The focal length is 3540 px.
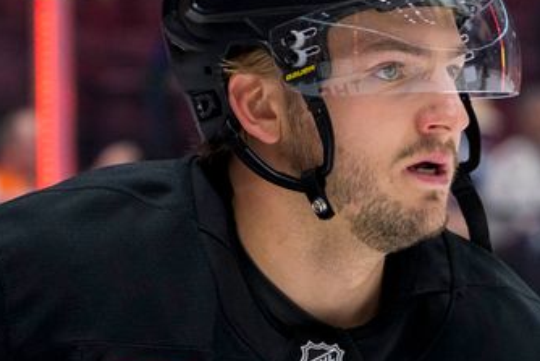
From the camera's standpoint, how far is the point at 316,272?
3138mm

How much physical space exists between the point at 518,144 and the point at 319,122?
21.5 ft

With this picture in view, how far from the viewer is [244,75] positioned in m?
3.21

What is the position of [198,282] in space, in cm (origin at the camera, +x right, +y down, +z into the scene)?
(-6, 9, 302)

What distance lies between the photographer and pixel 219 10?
313 cm

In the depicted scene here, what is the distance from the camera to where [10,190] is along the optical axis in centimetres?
852

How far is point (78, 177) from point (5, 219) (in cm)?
24

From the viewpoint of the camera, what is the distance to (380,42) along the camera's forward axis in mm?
3067

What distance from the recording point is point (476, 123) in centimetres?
320

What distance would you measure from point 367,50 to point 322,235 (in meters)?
0.18

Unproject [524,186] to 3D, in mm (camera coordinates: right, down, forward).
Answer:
(680, 17, 9460)

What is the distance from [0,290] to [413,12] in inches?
18.8

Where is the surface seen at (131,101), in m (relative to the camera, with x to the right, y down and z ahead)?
(-0.35, -0.20, 8.84)

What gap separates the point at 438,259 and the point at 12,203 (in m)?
0.44

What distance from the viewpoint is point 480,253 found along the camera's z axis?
3.38 m

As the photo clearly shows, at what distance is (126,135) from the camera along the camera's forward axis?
28.8ft

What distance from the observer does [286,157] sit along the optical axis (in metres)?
3.21
